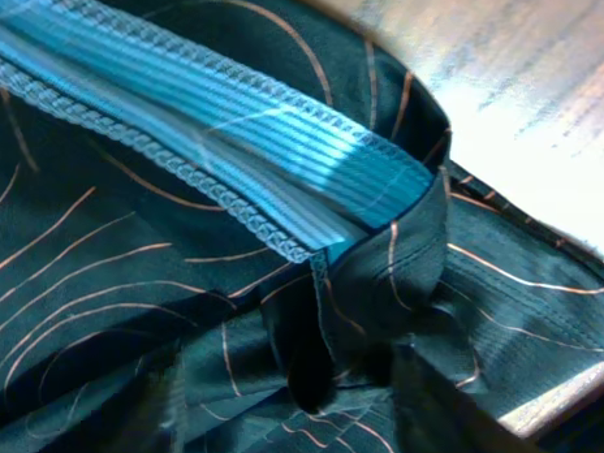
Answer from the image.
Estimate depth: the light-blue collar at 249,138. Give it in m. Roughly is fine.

About 0.09 m.

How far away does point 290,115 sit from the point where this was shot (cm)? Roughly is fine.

About 9 cm.

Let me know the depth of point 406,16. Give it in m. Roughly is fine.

About 0.09 m.

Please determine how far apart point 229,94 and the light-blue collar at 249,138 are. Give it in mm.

About 10 mm.

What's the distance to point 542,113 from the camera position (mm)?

About 106 mm.

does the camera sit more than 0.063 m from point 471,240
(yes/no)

Yes.

